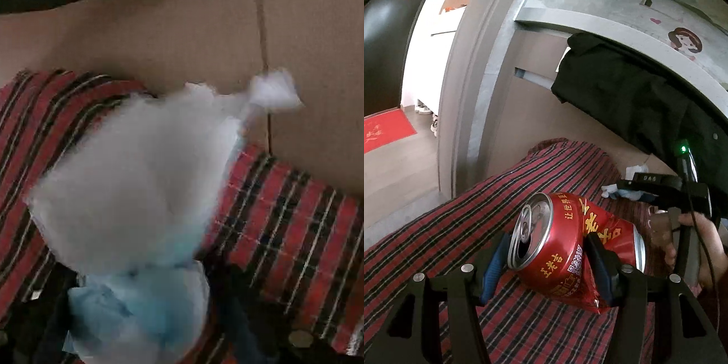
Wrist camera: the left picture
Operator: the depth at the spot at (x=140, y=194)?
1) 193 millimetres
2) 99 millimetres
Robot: 2) 99 millimetres
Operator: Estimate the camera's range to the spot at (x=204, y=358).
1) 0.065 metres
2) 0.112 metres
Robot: 2) 0.112 metres
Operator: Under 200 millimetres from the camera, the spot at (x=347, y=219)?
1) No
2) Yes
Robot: 2) Yes
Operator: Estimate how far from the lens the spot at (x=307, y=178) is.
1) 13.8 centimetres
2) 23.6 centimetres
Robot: 1) 13.8 centimetres
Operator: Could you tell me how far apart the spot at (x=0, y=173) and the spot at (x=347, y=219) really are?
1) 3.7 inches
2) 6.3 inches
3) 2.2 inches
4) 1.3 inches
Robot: 2) 6.3 inches
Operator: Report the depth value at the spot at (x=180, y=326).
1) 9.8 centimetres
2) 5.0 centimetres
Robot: 1) 9.8 centimetres
